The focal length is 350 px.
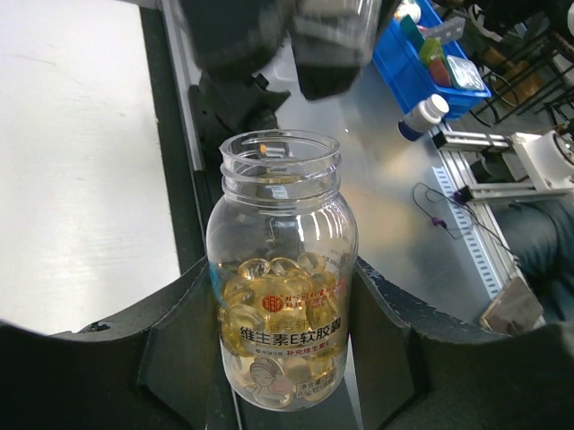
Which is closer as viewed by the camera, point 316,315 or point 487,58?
point 316,315

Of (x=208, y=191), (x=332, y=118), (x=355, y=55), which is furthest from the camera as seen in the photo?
(x=332, y=118)

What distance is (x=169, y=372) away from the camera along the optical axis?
0.265ft

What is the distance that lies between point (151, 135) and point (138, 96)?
6.1 centimetres

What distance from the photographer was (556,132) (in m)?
0.808

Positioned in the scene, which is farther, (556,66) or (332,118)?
(556,66)

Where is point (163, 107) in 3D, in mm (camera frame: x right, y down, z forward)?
(-167, -150, 466)

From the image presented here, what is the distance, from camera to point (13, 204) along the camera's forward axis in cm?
33.7

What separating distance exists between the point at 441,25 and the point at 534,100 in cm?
262.5

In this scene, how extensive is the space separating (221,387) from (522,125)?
10.509 ft

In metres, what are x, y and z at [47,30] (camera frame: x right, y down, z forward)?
(-0.299, -0.235, 0.431)

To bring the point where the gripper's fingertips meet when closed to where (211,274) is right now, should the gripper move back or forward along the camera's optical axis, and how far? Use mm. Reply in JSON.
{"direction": "back", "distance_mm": 30}

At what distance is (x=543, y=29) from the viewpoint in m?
2.497

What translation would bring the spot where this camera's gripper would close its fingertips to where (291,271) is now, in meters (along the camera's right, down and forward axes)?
(0.002, -0.002, -0.043)

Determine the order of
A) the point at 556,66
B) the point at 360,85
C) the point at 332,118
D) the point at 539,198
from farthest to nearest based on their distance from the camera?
the point at 556,66 > the point at 539,198 > the point at 360,85 > the point at 332,118

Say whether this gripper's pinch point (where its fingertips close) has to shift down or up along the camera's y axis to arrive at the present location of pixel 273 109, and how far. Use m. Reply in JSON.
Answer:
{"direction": "up", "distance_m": 0.136}

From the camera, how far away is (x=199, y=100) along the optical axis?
1.572ft

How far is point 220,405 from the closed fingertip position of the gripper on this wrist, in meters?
0.266

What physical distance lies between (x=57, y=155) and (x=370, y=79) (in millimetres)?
579

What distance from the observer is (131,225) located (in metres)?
0.381

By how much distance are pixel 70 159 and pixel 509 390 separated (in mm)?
437

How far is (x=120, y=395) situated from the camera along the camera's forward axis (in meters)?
0.061

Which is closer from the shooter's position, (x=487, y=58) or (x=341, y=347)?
(x=341, y=347)

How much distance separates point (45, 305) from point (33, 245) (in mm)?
60

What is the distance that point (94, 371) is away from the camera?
5.2 cm

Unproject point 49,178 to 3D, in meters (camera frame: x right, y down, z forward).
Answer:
(-0.248, -0.043, 0.362)

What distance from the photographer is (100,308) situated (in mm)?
334
